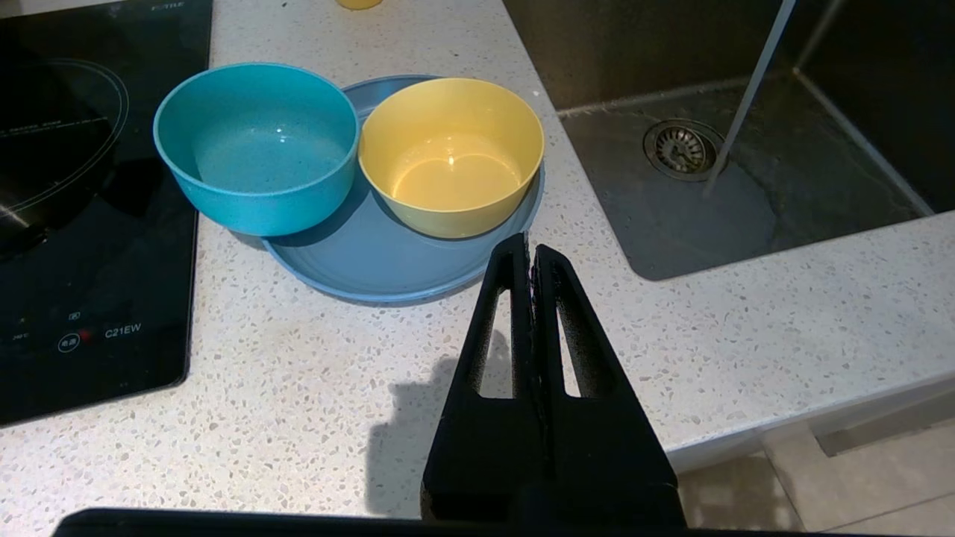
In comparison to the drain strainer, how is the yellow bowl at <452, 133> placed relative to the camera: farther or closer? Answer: closer
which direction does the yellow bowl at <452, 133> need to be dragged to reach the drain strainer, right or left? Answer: right
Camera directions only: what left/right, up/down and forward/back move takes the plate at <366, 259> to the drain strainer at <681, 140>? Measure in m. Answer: right by 0.350 / up by 0.174 / forward by 0.342
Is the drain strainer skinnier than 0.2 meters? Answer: yes
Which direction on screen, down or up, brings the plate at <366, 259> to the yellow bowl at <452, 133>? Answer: up
